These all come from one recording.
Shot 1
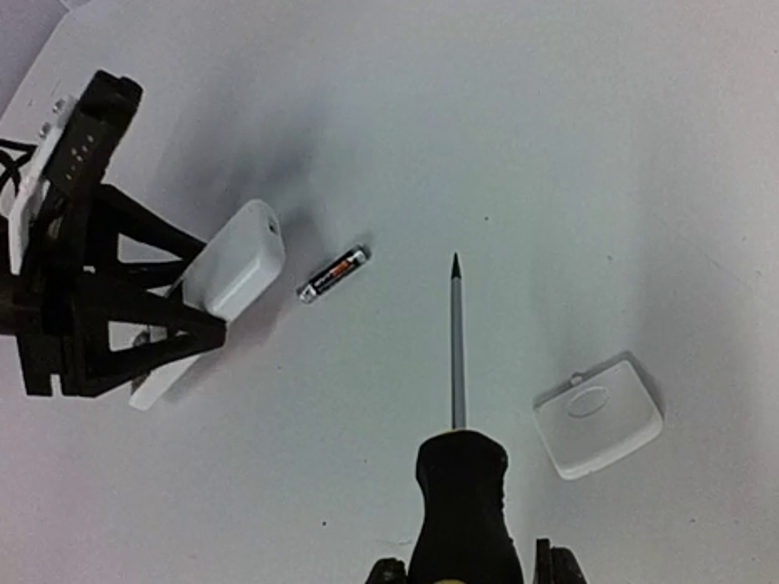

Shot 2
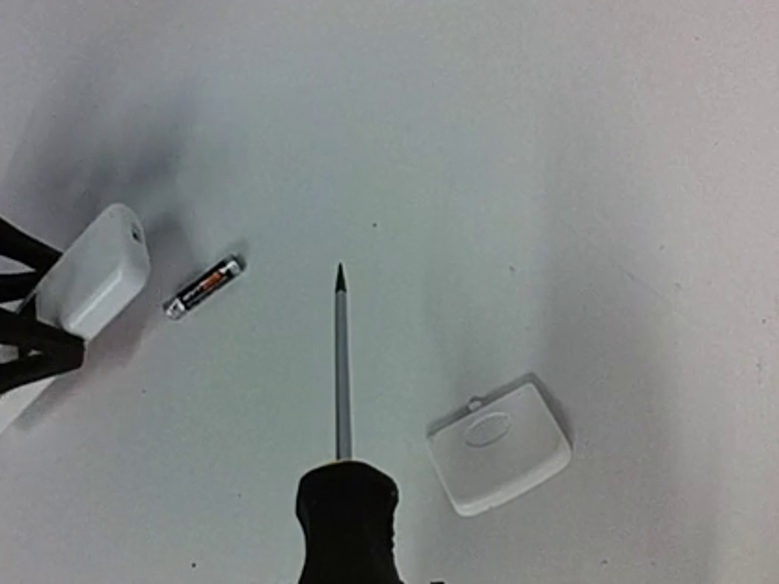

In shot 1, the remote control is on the left.
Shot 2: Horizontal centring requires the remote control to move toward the right.
